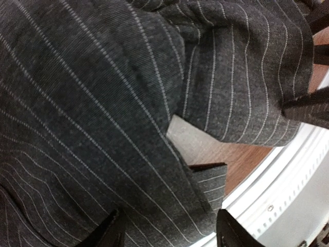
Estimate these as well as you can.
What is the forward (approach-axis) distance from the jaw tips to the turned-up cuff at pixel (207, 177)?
4.8 cm
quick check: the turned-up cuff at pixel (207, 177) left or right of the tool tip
right
